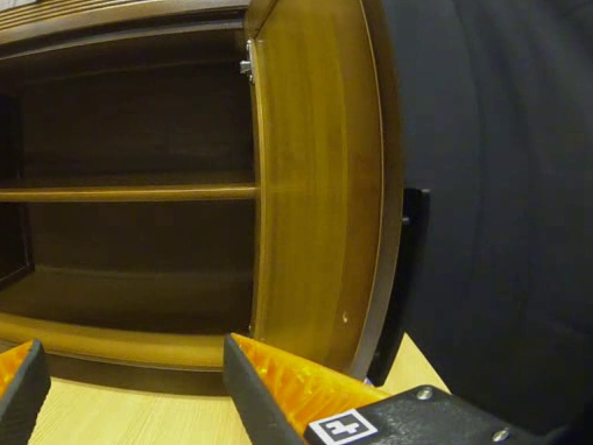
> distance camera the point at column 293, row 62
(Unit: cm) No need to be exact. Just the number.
24
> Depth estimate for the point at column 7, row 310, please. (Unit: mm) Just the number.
503
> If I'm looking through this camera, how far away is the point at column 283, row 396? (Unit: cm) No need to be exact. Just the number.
11
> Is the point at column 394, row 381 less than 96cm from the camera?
Yes
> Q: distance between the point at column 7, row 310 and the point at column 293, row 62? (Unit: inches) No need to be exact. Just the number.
25
